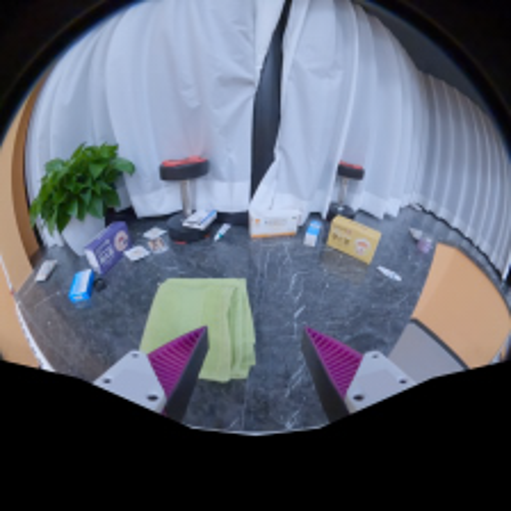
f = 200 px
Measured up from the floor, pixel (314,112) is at 43.9cm.
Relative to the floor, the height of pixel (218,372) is 4.2cm.
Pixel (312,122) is 40.2cm above the floor.
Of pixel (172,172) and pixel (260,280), pixel (260,280) is lower.
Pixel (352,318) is 0.0cm above the floor.
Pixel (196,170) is 23.4cm above the floor.
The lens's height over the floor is 34.8cm.
